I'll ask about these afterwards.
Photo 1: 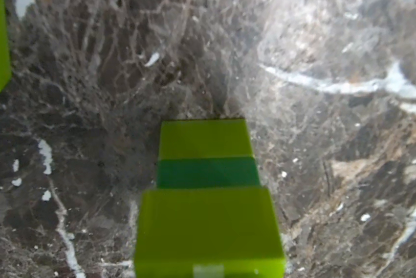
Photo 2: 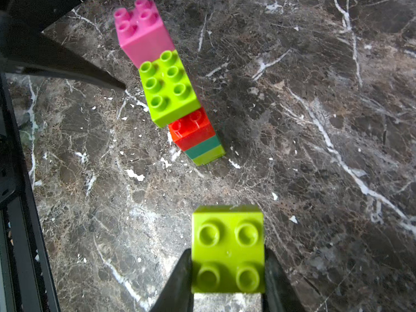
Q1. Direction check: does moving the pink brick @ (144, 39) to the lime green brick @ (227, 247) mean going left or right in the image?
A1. right

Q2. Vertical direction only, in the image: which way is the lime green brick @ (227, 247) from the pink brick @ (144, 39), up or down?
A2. down

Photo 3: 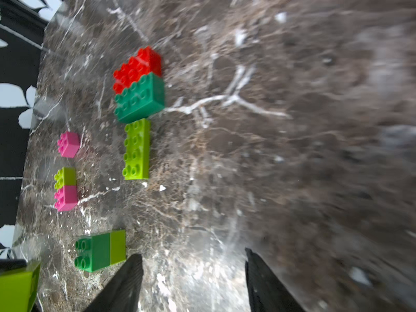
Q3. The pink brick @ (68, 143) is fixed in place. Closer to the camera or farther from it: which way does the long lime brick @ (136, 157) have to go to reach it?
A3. farther

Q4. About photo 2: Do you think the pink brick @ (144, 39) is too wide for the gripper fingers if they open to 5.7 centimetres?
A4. no

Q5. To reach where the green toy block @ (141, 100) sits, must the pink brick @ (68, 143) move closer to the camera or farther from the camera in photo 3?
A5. closer

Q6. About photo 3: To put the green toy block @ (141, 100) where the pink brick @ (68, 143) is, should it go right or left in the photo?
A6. left

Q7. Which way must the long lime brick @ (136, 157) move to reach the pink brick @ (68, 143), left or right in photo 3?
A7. left

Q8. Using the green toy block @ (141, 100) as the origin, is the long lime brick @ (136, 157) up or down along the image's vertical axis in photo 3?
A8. down

